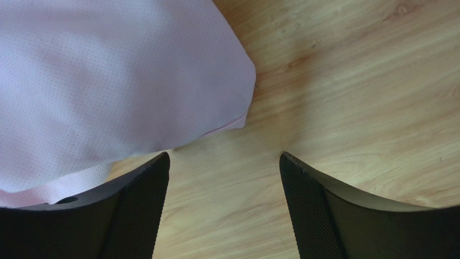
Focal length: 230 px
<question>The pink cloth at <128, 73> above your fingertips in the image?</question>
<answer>yes</answer>
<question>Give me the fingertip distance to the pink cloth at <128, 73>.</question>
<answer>7.7 cm</answer>
